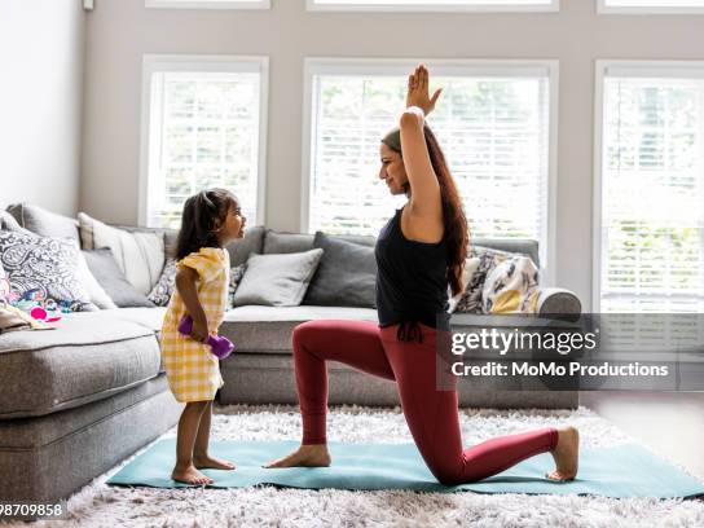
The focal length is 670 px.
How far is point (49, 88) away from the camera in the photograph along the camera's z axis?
446cm

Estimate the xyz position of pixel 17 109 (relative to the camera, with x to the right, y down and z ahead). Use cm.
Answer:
(-202, -93, 410)

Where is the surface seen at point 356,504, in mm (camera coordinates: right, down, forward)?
(13, 698, 1958)

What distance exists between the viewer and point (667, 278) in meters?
4.69

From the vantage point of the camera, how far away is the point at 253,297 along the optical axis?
4.00m

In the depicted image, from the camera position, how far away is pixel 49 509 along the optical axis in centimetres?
188

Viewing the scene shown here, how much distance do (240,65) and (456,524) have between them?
3.90 metres

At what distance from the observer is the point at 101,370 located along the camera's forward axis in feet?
6.90

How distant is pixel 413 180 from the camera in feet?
6.49

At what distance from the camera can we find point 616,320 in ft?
15.6

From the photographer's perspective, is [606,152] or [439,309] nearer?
[439,309]

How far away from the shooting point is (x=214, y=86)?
4934 mm

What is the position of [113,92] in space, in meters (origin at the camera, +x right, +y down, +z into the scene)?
(-1.74, -1.25, 4.94)

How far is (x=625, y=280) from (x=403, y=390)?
3204 mm

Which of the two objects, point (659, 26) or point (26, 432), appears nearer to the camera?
point (26, 432)

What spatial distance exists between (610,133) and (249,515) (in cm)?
392

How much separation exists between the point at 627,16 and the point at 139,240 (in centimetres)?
370

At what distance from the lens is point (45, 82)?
4.41 meters

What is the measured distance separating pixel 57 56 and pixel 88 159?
2.46ft

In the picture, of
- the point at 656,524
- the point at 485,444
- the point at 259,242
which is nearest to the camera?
the point at 656,524

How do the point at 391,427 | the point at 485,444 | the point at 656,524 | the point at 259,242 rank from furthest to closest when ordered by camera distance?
the point at 259,242 > the point at 391,427 > the point at 485,444 > the point at 656,524

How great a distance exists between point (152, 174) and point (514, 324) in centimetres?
289

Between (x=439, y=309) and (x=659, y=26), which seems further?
(x=659, y=26)
